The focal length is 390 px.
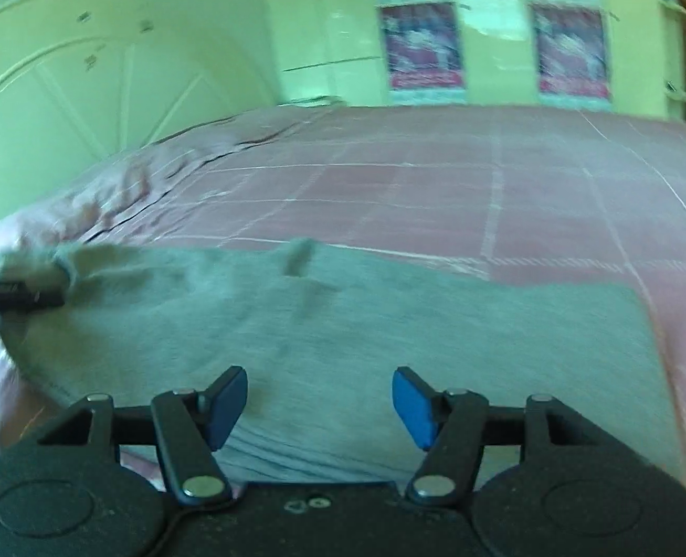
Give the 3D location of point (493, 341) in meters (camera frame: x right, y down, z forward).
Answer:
(0.089, 0.036, 0.219)

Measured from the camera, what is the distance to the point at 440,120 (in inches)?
39.07

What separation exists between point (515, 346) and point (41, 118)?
1.188m

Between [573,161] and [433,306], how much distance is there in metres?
0.521

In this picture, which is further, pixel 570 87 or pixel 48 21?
pixel 570 87

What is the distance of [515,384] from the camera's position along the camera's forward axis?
0.594ft

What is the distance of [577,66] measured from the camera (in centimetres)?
145.3

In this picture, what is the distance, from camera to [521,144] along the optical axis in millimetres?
703

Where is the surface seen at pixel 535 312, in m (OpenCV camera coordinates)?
(0.133, 0.023, 0.249)

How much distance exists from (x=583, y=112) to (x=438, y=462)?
1.414m

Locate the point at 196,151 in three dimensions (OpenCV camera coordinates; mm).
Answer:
(-372, -327, 926)

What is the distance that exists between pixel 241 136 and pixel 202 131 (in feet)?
0.459

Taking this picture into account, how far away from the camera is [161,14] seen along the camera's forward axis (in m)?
1.110

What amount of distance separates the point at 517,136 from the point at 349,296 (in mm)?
696

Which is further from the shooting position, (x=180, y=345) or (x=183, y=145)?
(x=183, y=145)

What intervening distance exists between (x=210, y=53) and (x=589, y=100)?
177.3cm

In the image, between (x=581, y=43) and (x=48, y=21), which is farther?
(x=581, y=43)

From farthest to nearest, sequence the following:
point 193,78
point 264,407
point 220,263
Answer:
point 193,78 → point 220,263 → point 264,407

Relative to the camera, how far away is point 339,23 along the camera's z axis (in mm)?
1727

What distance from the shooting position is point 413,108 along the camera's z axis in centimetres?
127.7

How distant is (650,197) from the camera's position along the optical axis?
16.83 inches

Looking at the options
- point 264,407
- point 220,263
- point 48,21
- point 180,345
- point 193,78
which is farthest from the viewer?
point 193,78

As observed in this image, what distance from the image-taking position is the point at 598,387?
0.542 ft
